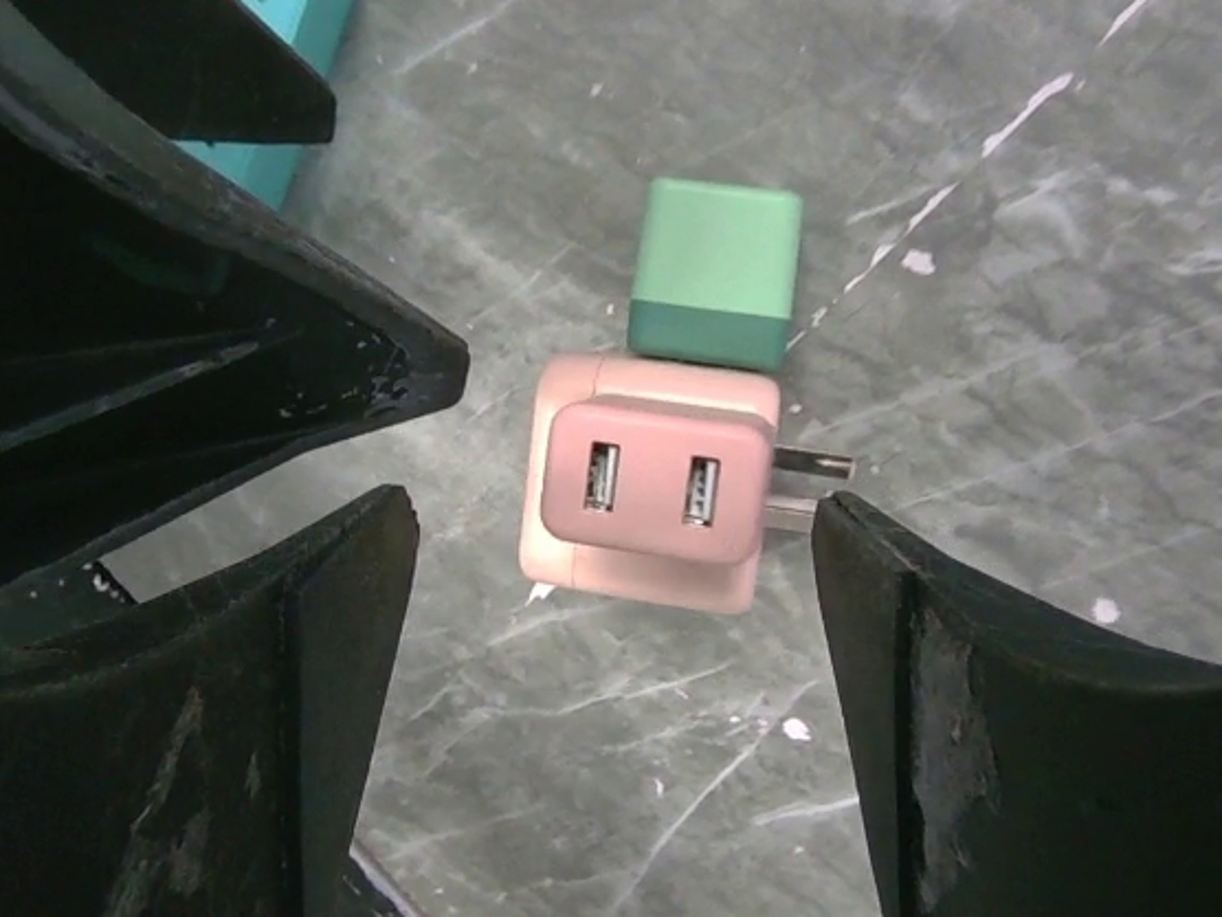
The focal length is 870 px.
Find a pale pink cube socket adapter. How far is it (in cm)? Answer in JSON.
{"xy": [653, 454], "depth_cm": 15.3}
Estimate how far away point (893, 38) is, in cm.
23.9
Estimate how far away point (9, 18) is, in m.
0.079
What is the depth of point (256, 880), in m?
0.092
